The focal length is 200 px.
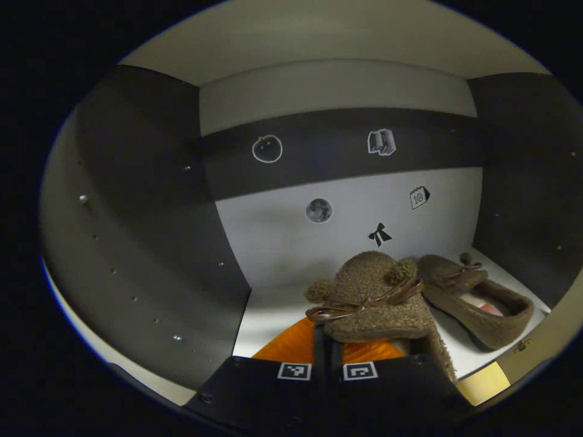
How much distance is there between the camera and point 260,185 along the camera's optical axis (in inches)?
10.94

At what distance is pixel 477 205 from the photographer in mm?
247

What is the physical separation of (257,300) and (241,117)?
0.346 meters

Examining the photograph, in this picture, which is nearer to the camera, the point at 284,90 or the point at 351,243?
the point at 284,90

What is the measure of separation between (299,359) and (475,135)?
418 millimetres

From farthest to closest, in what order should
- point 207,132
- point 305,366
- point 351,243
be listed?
1. point 351,243
2. point 207,132
3. point 305,366

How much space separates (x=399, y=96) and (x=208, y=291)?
1.337ft

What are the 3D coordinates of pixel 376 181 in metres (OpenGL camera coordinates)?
(0.123, 0.064, -0.261)

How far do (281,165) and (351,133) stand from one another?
110 mm

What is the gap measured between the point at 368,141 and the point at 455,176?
0.175 metres

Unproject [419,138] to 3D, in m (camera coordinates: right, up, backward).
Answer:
(0.186, 0.141, -0.220)

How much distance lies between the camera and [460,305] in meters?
0.138

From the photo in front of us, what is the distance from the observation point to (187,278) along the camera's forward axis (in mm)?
190

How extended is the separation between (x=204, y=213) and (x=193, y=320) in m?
0.163

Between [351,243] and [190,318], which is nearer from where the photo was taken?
[190,318]

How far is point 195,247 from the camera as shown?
0.739 feet

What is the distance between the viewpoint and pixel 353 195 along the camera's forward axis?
273mm

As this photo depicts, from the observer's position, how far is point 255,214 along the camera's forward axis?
0.978ft

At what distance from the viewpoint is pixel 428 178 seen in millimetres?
248

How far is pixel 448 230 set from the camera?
27.9 cm

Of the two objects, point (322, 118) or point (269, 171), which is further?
point (269, 171)

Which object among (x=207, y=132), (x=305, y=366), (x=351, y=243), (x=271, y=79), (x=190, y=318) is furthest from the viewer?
(x=351, y=243)

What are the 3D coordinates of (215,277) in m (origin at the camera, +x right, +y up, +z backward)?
(-0.113, -0.093, -0.253)
